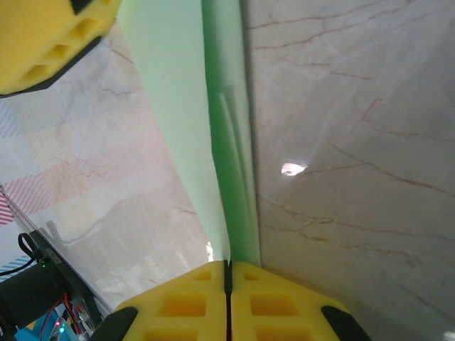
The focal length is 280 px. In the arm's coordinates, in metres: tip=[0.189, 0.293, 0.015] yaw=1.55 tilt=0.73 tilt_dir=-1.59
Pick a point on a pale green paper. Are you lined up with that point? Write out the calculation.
Pale green paper: pixel (161, 30)
Where the gripper would land, going straight down: (240, 266)
Gap right in the picture ≈ -0.028 m
Gap up in the picture ≈ 0.073 m
Picture right, in the arm's axes = (cos(yaw), sin(yaw)) = (cos(1.55), sin(1.55)) = (0.021, 1.000)
Picture up, in the arm's axes = (-sin(yaw), cos(yaw)) = (-1.000, 0.021)
Move = gap right × picture right + gap up × picture up = -0.028 × (0.021, 1.000) + 0.073 × (-1.000, 0.021) = (-0.074, -0.026) m
New position = tip + move = (0.189, 0.293) + (-0.074, -0.026) = (0.115, 0.267) m
Length of the move = √((-0.074)² + (-0.026)²) = 0.078 m
Lined up (within 0.02 m)? 0.078 ≥ 0.02, so no
